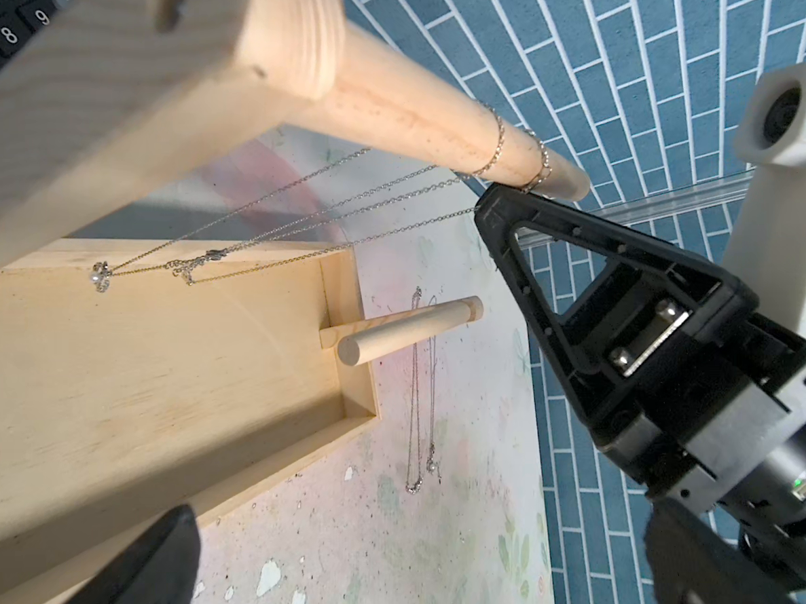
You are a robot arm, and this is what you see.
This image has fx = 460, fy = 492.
### Which way should the wrist camera pan, right or left, to bring the pale natural-wood jewelry display stand at column 14, row 410 to the middle of the image?
left

### If the camera panned right, would the pale natural-wood jewelry display stand at column 14, row 410's distance from the centre of the view grow?
yes

